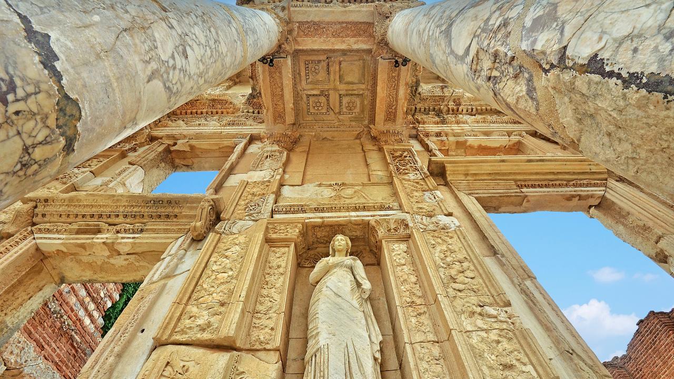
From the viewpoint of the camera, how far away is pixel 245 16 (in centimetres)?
380

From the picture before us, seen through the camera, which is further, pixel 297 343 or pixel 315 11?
pixel 315 11

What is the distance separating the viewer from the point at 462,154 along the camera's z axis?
7.77m

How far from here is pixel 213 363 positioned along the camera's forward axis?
2336 mm

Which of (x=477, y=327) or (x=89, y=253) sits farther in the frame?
(x=89, y=253)

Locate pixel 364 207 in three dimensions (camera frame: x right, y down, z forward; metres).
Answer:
(0.41, 0.27, 4.36)

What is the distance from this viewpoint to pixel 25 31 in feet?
3.24

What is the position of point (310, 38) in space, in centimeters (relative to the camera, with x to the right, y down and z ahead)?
(-58, -334, 643)

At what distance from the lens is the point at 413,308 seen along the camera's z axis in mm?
3000

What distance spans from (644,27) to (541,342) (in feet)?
9.16

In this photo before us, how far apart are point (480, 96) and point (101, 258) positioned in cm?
525

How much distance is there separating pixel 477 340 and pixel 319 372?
1.42 m

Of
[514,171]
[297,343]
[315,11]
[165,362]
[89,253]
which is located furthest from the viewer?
[315,11]

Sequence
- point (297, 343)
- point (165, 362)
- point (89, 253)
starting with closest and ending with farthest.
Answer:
1. point (165, 362)
2. point (297, 343)
3. point (89, 253)

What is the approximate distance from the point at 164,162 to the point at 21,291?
398 cm

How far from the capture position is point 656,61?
0.86m

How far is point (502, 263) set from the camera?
358 centimetres

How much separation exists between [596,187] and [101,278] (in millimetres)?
8088

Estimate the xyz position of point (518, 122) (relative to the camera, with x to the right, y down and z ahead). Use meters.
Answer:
(5.18, -1.92, 8.31)

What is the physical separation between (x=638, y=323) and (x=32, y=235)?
41.6 feet

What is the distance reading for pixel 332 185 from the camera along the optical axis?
5094mm

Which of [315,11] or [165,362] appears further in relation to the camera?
[315,11]

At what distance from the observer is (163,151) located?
7.27 metres
